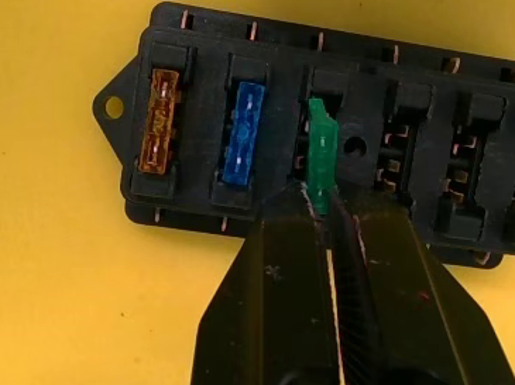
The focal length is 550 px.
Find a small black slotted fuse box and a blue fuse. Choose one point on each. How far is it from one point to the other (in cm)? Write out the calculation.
Small black slotted fuse box: at (453, 131), depth ~ 11.8 cm
Blue fuse: at (249, 102), depth ~ 11.1 cm
Offset across the image ~ 4.4 cm
Depth offset = 11.8 - 11.1 = 0.7 cm
Total distance = sqrt(offset across the image**2 + depth offset**2) = sqrt(4.4**2 + 0.7**2) = 4.5 cm
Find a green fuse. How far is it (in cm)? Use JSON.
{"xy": [323, 127], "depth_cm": 10.9}
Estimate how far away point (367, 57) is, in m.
0.131
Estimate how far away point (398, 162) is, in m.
0.120
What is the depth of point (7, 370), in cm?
13.6
